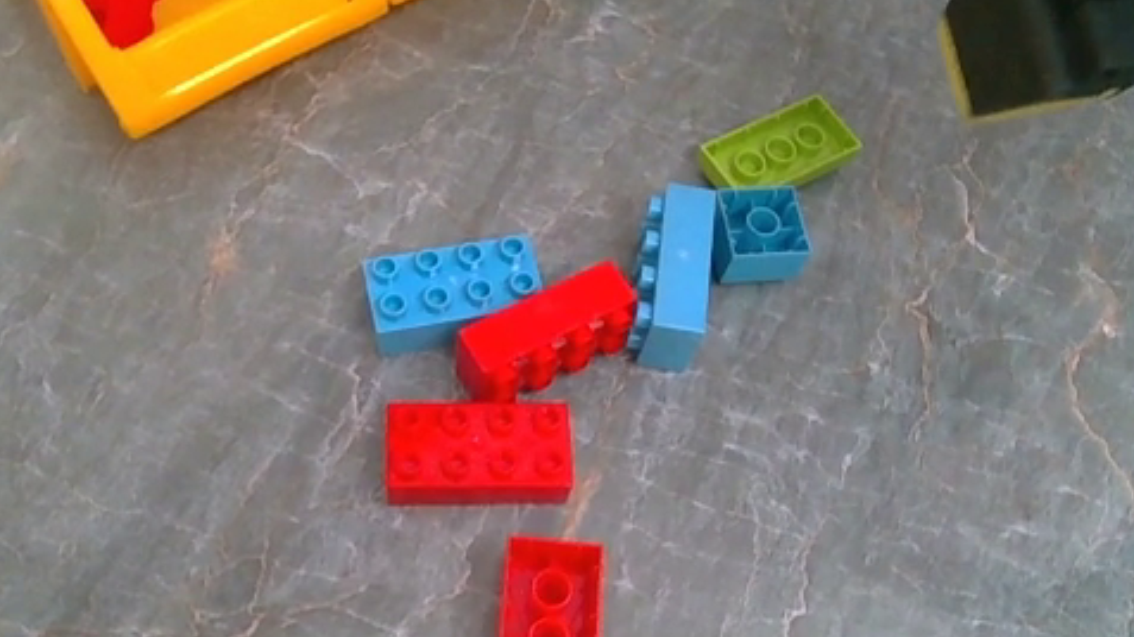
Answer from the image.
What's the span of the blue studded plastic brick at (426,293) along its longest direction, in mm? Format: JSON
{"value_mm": 63}
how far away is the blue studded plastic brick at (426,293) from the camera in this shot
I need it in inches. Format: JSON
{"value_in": 13.4}
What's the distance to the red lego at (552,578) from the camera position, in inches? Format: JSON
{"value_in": 12.2}
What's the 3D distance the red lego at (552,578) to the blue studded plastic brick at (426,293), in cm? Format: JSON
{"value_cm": 11.3}
